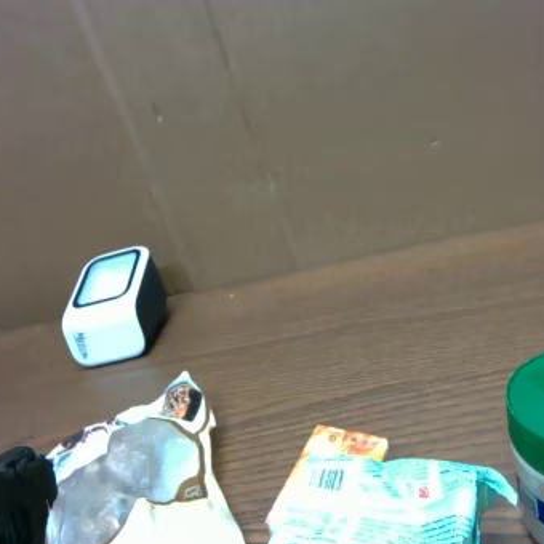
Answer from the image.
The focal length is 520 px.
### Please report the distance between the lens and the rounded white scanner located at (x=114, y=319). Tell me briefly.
549 mm.

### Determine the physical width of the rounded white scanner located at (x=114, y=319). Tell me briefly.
115 mm wide.

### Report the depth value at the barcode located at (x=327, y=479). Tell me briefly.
279 mm or so.

